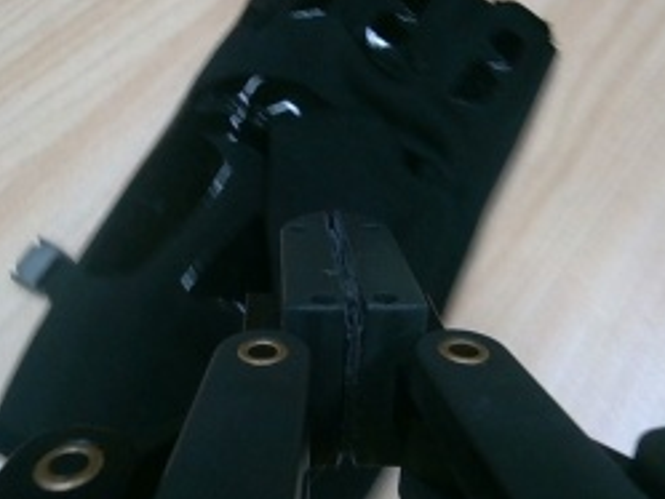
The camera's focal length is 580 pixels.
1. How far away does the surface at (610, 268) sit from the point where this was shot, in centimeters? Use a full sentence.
The surface at (610, 268) appears at a camera distance of 16.5 centimeters.
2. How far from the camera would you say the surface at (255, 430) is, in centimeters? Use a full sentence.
The distance between the lens and the surface at (255, 430) is 6.1 centimeters.
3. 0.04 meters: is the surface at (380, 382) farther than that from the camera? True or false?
True.
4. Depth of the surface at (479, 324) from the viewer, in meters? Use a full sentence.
From where the picture was taken, the surface at (479, 324) is about 0.157 meters away.
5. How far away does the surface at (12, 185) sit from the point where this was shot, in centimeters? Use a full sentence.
The surface at (12, 185) appears at a camera distance of 16.9 centimeters.
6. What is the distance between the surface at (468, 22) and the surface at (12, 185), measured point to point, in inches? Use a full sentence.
The distance separating the surface at (468, 22) and the surface at (12, 185) is roughly 5.8 inches.
